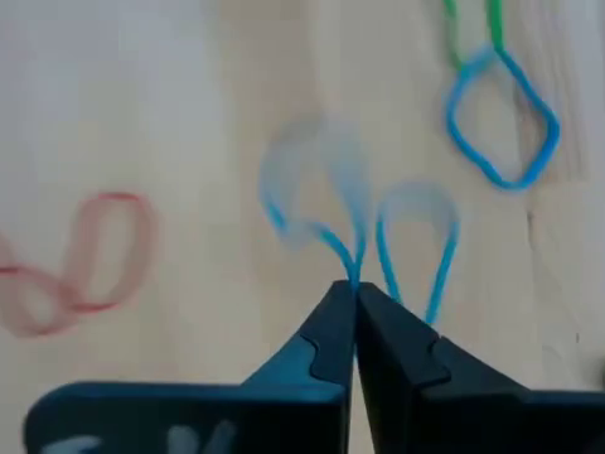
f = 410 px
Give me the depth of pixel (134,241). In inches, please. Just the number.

8

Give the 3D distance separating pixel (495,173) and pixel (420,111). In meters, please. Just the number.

0.05

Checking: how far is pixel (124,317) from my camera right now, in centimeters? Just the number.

20

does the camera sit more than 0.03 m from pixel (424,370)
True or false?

true

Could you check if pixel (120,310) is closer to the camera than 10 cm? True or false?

false

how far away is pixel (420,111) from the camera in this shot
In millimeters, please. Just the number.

196

